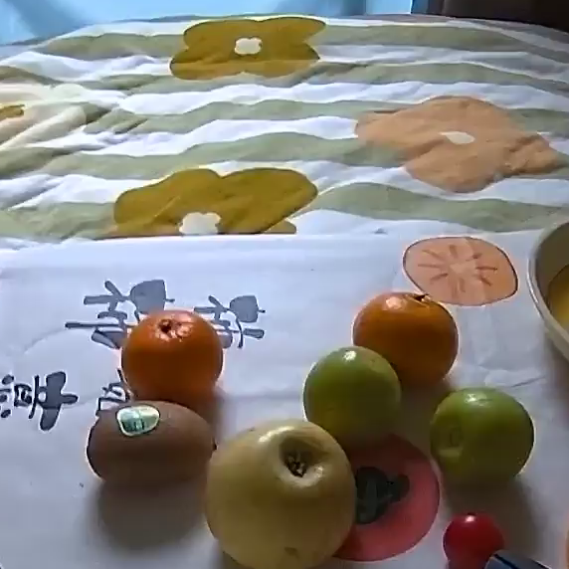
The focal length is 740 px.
Is this statement true or false: the yellow apple is not to the right of the kiwi?
false

If the arm was aimed at the yellow apple but stopped at the kiwi, on which side of its target did it miss, right or left?
left

